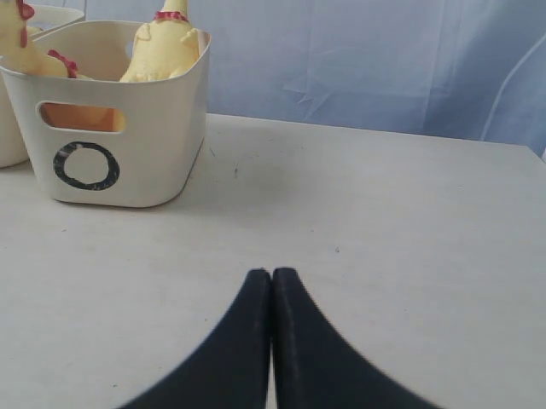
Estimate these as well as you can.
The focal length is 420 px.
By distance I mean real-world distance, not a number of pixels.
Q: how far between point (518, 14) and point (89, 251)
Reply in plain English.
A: Taking depth into account, point (518, 14) and point (89, 251) are 728 millimeters apart.
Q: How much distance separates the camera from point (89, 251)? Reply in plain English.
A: From the lens, point (89, 251) is about 396 millimeters away.
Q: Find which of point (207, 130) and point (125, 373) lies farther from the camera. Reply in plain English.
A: As for point (207, 130) and point (125, 373), the farther away is point (207, 130).
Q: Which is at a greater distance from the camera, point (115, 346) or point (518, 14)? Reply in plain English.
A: Out of point (115, 346) and point (518, 14), the one further from the camera is point (518, 14).
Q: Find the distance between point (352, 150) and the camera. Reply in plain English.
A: The depth of point (352, 150) is 626 millimeters.
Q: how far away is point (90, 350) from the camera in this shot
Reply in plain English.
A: The distance from the camera to point (90, 350) is 309 millimeters.
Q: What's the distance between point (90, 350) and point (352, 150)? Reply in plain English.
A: The distance from point (90, 350) to point (352, 150) is 441 millimeters.
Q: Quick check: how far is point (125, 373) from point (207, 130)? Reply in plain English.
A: The real-world distance between point (125, 373) and point (207, 130) is approximately 410 millimeters.
